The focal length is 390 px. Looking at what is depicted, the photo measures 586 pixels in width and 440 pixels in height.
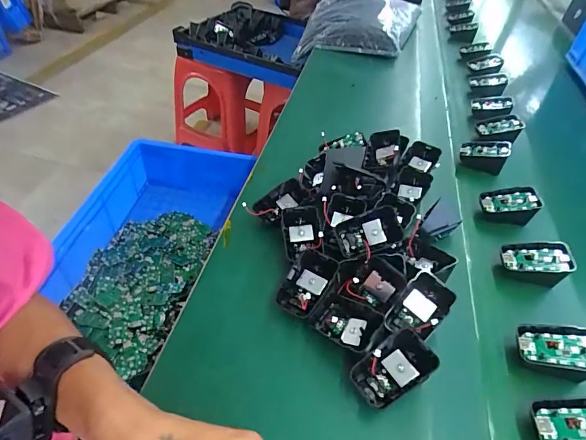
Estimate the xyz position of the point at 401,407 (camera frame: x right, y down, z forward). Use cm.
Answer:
(9.0, 15.5, 32.0)

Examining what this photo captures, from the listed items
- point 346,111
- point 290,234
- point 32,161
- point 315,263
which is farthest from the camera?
point 32,161

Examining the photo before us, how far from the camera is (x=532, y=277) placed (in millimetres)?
437

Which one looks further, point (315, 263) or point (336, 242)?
point (336, 242)

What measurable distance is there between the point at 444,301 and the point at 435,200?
0.157 meters

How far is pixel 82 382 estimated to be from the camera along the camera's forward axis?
265mm

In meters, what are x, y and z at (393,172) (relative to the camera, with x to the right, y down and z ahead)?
(0.137, -0.065, 0.527)

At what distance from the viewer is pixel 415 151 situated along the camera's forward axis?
564 millimetres

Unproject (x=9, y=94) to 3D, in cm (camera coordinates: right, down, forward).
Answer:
(-149.2, -66.3, 203.5)

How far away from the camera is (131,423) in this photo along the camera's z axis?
235 millimetres

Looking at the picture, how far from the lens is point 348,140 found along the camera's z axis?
57.1cm

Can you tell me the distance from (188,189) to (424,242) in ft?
2.613

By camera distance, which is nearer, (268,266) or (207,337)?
(207,337)

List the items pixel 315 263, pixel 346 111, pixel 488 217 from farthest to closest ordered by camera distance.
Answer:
1. pixel 346 111
2. pixel 488 217
3. pixel 315 263

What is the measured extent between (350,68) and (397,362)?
2.513 ft

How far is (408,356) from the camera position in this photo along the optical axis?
0.339m

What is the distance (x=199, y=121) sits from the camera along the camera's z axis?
77.04 inches

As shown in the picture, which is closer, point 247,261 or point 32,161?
point 247,261

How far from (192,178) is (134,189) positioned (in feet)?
0.506

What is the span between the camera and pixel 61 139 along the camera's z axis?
5.750 ft

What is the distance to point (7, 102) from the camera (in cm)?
197.0

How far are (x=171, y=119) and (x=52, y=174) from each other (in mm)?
706

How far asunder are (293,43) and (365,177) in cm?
120.4
